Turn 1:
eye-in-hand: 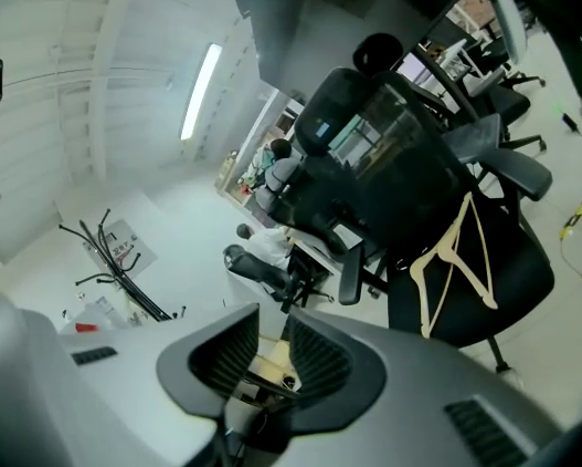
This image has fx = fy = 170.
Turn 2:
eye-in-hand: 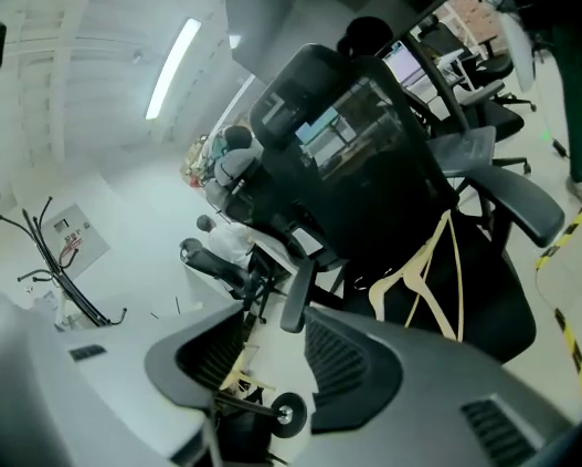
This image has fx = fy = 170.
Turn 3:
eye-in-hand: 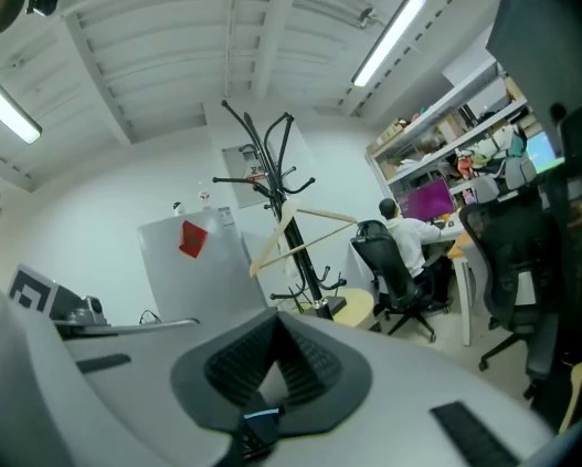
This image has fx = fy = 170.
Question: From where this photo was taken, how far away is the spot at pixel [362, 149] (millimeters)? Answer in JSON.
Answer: {"answer_mm": 2264}

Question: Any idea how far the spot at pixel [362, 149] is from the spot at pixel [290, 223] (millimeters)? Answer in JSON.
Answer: {"answer_mm": 2376}

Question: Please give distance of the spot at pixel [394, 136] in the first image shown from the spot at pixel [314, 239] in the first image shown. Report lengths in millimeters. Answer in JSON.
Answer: {"answer_mm": 778}

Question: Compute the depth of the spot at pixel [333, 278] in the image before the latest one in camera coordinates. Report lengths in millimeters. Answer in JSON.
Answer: {"answer_mm": 1431}

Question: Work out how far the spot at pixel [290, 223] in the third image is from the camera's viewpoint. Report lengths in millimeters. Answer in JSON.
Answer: {"answer_mm": 544}

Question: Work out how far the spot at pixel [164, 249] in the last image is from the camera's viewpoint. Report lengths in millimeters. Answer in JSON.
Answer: {"answer_mm": 710}

